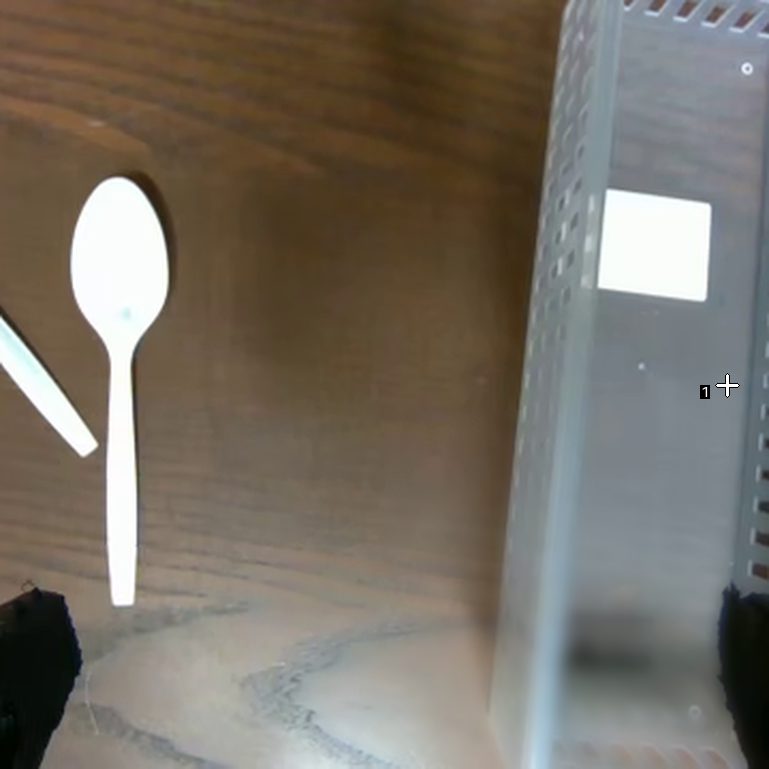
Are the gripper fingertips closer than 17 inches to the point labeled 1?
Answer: Yes
